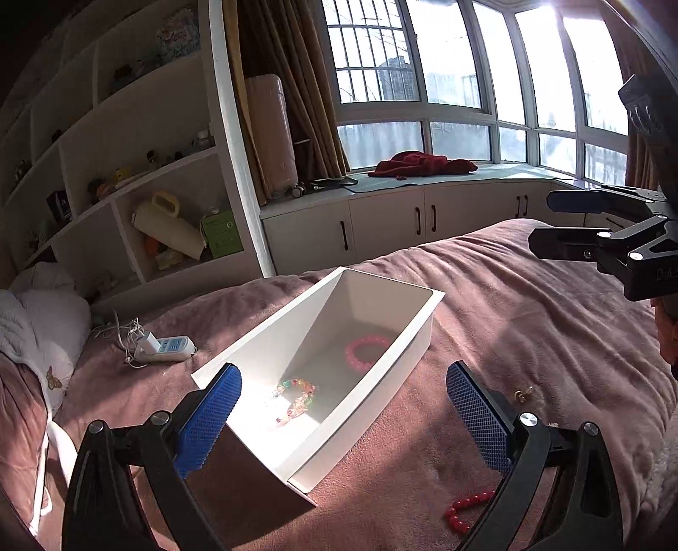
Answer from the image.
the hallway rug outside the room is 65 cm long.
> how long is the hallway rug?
the hallway rug is 65 cm long.
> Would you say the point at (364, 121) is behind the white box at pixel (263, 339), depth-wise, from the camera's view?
Yes
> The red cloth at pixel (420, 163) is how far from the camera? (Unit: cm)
125.7
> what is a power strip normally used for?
plugging in several devices
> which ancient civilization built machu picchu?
machu picchu was built by the inca.
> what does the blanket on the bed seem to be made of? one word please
fleece
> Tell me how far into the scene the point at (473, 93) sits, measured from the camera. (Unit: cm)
140.5
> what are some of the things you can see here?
bed, bracelets, shelves, curtains, windows
